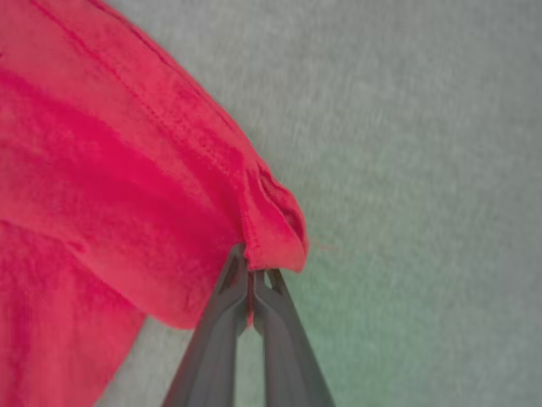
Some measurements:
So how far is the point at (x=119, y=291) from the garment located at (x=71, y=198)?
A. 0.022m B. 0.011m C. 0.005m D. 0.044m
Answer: D
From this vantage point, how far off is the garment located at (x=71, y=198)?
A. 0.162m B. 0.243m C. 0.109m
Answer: C
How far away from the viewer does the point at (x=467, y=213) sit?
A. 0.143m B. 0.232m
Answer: A
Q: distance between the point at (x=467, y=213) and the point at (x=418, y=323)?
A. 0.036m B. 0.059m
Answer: B
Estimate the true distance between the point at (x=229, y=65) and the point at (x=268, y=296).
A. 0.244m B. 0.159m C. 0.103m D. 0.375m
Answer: C
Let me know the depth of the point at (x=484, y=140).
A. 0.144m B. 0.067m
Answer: A
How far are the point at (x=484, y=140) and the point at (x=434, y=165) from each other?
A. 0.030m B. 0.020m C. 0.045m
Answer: A
